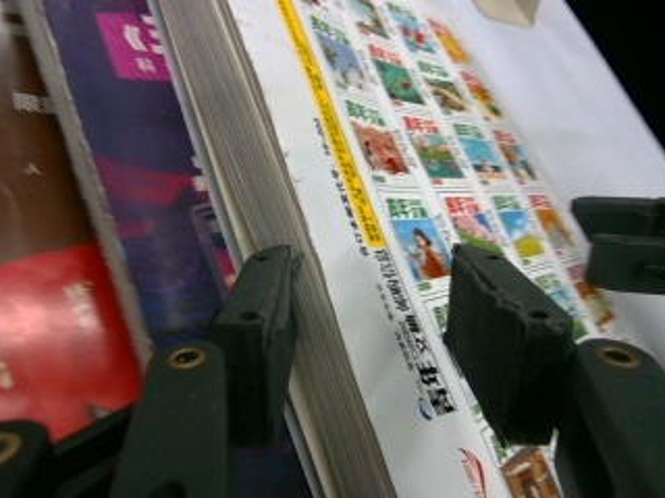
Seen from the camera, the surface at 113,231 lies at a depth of 11 cm.
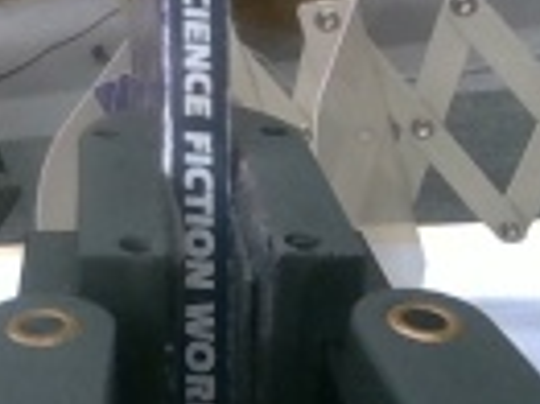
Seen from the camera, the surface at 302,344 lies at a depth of 8 cm.
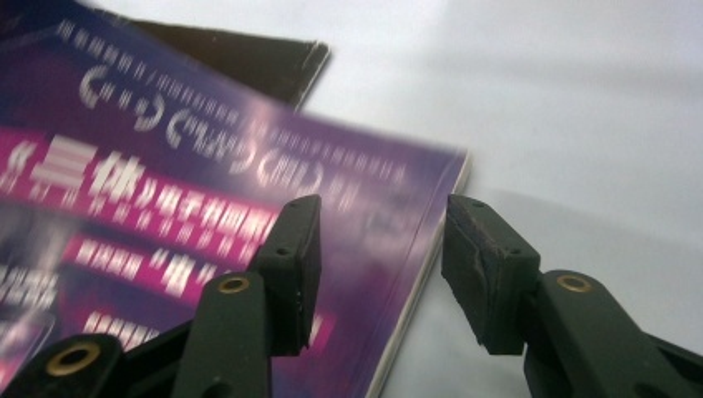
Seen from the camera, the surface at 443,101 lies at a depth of 14 cm.
